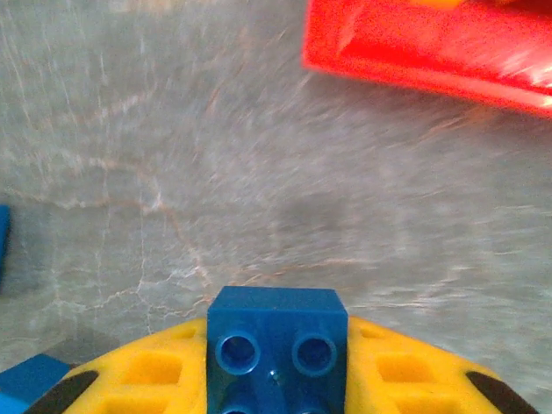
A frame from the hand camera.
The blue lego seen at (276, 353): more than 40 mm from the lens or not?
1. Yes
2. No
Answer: 1
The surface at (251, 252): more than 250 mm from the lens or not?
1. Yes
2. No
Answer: 2
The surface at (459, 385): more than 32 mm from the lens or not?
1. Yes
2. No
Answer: 1
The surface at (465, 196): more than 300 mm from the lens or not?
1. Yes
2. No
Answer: 2
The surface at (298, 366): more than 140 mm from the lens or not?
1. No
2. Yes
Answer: 1
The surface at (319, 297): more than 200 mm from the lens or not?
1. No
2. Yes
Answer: 1
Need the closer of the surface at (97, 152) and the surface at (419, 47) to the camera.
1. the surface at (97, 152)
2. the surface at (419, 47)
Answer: 2
